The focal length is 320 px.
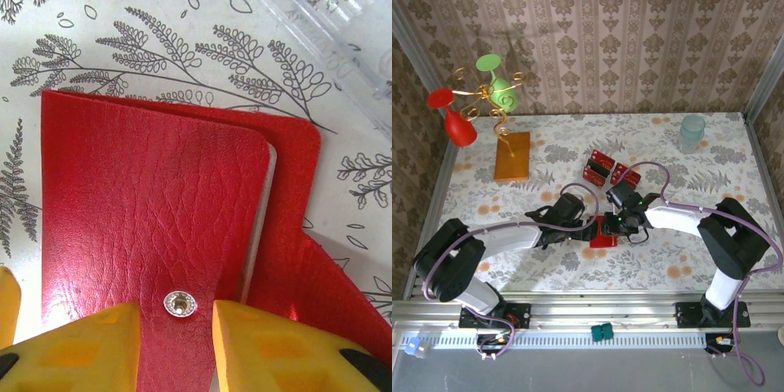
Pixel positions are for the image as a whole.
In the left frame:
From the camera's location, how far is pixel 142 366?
0.347 feet

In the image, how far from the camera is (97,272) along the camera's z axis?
103 millimetres

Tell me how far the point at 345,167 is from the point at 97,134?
0.068m

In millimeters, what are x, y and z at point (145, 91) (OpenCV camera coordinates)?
(-16, -33, 98)

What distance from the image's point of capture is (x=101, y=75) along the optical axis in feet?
0.333

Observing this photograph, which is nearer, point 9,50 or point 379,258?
point 379,258

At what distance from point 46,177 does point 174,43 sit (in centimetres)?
5.8

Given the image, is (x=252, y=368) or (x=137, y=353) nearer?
(x=252, y=368)

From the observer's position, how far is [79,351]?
0.068 metres

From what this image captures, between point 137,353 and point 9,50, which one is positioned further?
point 9,50

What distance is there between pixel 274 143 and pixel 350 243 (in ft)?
0.111

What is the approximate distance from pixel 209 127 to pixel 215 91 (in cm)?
1.6

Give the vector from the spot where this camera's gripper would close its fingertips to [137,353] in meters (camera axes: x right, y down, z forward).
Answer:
(-0.011, 0.010, -0.003)

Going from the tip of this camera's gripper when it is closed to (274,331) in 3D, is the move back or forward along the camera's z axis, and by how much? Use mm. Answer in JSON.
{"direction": "back", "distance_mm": 20}

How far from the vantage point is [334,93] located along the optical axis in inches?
3.21

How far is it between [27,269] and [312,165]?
0.121m

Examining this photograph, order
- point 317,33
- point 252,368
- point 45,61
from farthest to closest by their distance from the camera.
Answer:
point 45,61
point 317,33
point 252,368

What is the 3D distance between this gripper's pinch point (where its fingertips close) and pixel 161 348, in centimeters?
1.7

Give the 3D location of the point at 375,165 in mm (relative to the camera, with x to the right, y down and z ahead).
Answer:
(44, -8, 82)

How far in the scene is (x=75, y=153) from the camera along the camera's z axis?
0.310ft

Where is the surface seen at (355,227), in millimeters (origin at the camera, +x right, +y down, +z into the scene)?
(42, 8, 87)

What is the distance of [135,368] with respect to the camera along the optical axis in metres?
0.085

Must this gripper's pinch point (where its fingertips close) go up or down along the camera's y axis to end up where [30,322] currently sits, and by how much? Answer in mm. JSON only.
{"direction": "down", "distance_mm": 22}

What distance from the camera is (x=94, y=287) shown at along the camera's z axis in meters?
0.104

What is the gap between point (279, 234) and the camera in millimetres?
88

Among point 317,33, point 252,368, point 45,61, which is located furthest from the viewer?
point 45,61
